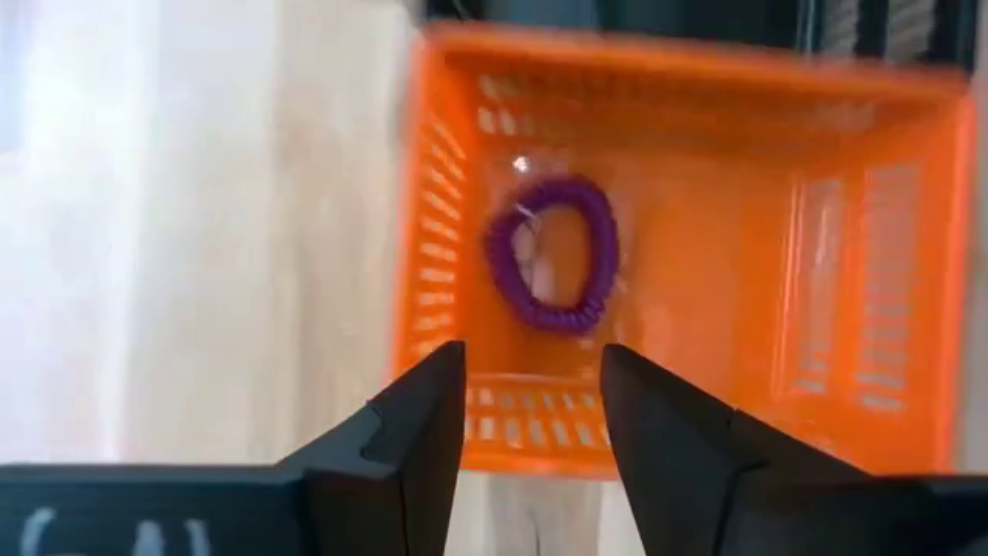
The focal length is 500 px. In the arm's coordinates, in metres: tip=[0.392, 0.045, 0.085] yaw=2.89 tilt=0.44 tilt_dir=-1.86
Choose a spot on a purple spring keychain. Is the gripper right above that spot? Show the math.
Purple spring keychain: at (571, 192)
Going straight down, the gripper lands at: (522, 353)
Error right in the picture ≈ 0.018 m
Error up in the picture ≈ 0.059 m
Picture right, in the arm's axes = (cos(yaw), sin(yaw)) = (cos(2.89), sin(2.89)) = (-0.969, 0.249)
Picture up, in the arm's axes = (-sin(yaw), cos(yaw)) = (-0.249, -0.969)
Move = error right × picture right + error up × picture up = 0.018 × (-0.969, 0.249) + 0.059 × (-0.249, -0.969) = (-0.032, -0.053) m
New position = tip + move = (0.392, 0.045) + (-0.032, -0.053) = (0.360, -0.008) m
Distance to move = √((-0.032)² + (-0.053)²) = 0.062 m
Lined up (within 0.02 m)? 0.062 ≥ 0.02, so no
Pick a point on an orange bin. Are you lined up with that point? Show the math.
Orange bin: at (777, 162)
Going straight down, the gripper lands at: (522, 353)
Error right in the picture ≈ 0.098 m
Error up in the picture ≈ 0.073 m
Picture right, in the arm's axes = (cos(yaw), sin(yaw)) = (cos(2.89), sin(2.89)) = (-0.969, 0.249)
Picture up, in the arm's axes = (-sin(yaw), cos(yaw)) = (-0.249, -0.969)
Move = error right × picture right + error up × picture up = 0.098 × (-0.969, 0.249) + 0.073 × (-0.249, -0.969) = (-0.113, -0.046) m
New position = tip + move = (0.392, 0.045) + (-0.113, -0.046) = (0.279, -0.001) m
Distance to move = √((-0.113)² + (-0.046)²) = 0.122 m
Lined up (within 0.02 m)? 0.122 ≥ 0.02, so no
